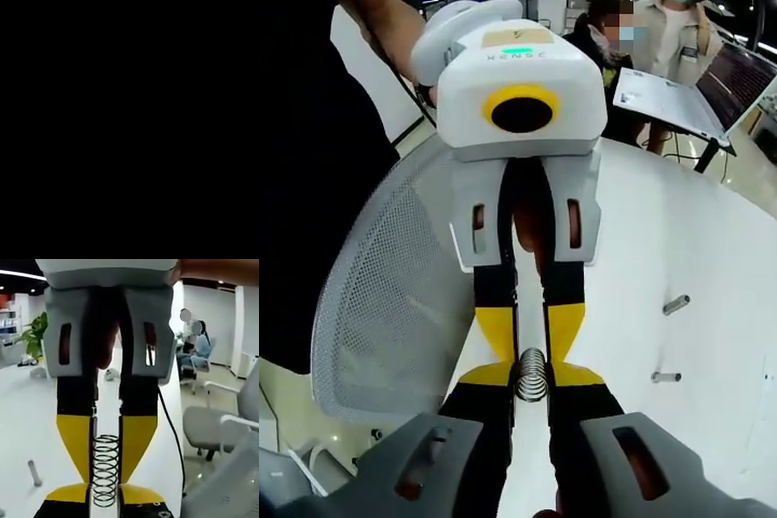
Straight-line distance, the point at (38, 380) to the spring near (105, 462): 0.870 m.
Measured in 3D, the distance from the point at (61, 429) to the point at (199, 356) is 3.195 m.
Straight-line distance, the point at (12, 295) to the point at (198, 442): 6.910 m.
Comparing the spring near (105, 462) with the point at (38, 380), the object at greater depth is the point at (38, 380).
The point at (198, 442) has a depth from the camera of 0.884 m.
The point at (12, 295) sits 4.753 m from the camera.
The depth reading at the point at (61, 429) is 0.097 m.
